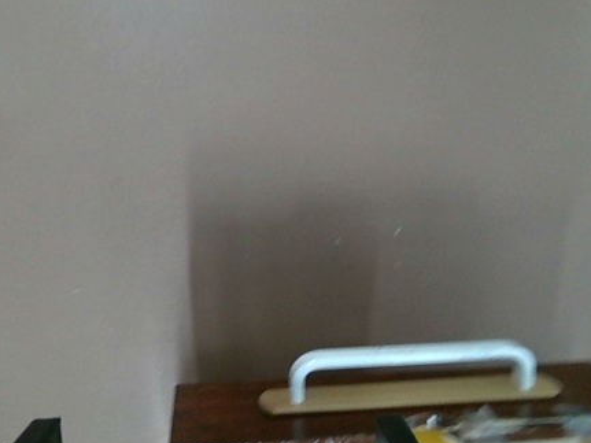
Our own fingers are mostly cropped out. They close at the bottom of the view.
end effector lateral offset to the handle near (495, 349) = 17.3 cm to the right
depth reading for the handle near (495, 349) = 35.0 cm
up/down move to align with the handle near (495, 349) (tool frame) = 4.0 cm down
